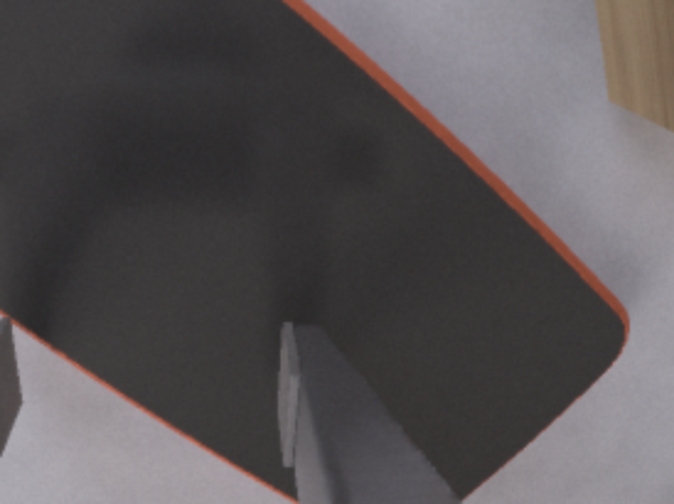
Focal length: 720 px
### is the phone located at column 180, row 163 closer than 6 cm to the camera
nope

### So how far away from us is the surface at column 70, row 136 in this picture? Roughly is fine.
10 cm

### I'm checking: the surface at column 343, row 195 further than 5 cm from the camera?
yep

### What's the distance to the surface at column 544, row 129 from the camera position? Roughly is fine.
12 cm

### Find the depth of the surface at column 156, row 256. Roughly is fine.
11 cm

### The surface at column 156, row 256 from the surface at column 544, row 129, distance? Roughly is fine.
7 cm

